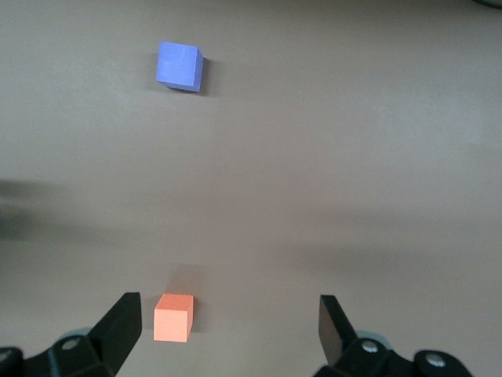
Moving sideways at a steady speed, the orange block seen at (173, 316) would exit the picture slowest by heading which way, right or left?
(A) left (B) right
B
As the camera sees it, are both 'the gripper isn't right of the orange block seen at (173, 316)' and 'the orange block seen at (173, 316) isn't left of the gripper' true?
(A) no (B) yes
A
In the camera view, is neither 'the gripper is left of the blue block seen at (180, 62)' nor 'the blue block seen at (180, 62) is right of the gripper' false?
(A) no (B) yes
A
